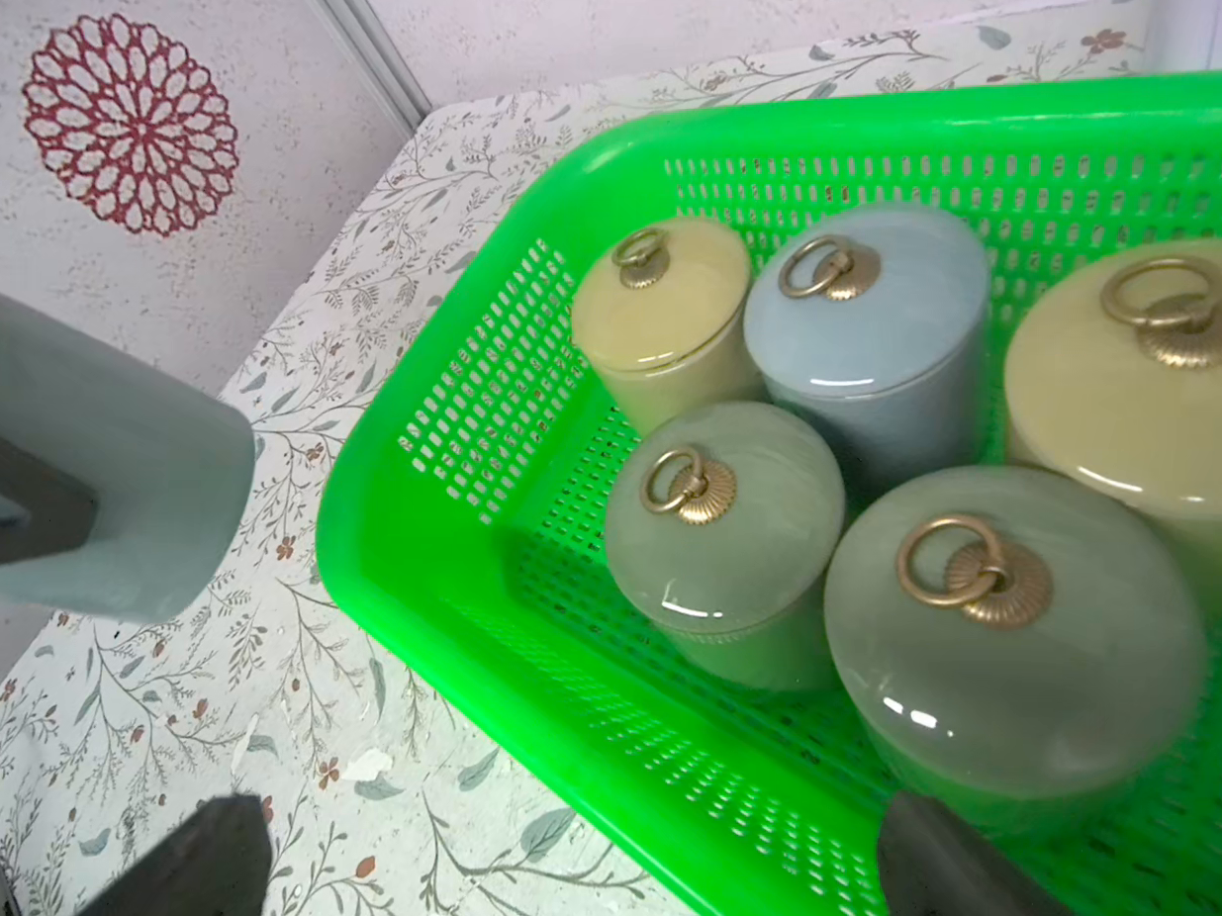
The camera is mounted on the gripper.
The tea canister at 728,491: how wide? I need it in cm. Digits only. 7.2
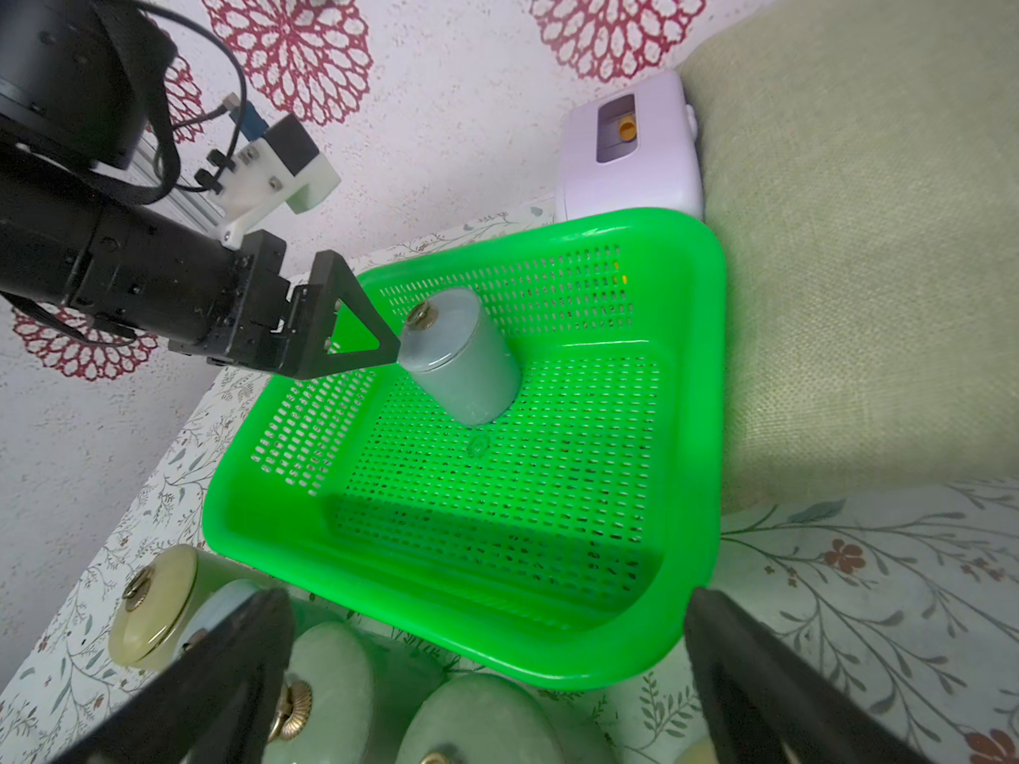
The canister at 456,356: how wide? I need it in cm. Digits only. 7.5
